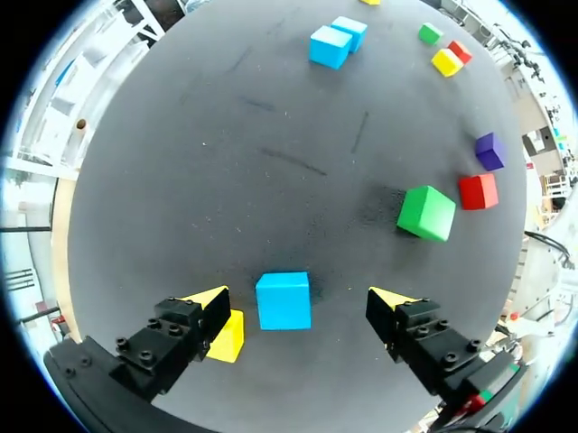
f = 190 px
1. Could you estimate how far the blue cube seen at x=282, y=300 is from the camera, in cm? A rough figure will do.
10 centimeters
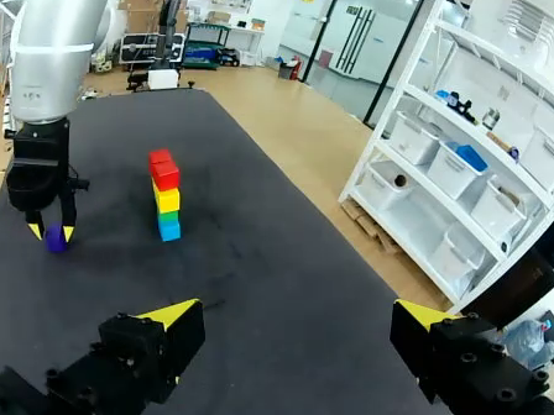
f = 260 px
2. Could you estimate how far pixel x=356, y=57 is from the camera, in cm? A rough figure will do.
312 centimeters
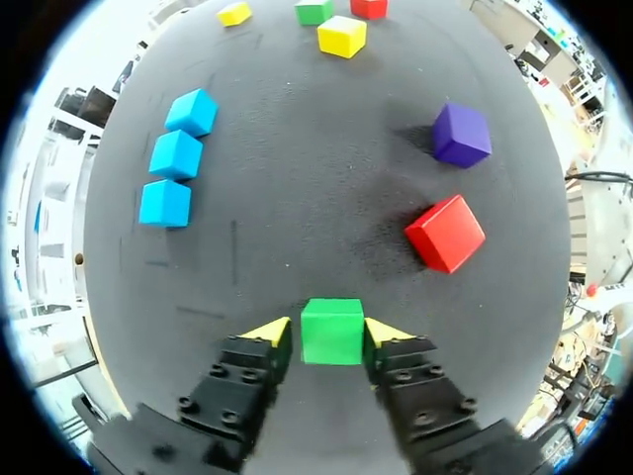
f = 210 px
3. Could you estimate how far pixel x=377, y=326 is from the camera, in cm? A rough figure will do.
9 centimeters
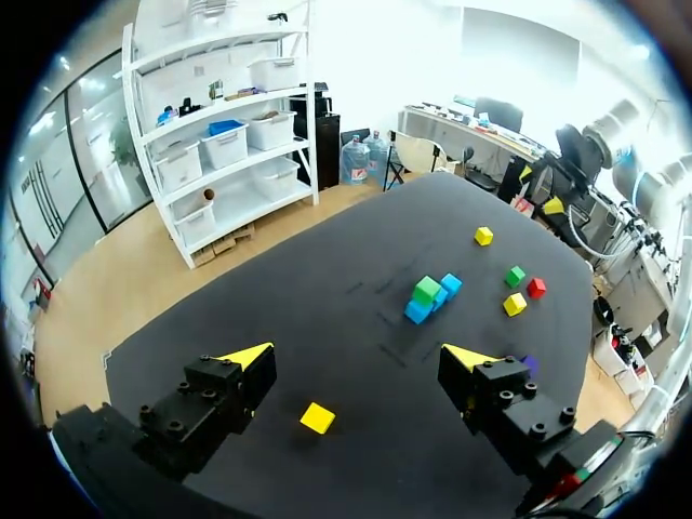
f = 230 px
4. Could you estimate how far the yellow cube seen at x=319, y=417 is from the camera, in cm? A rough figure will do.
22 centimeters
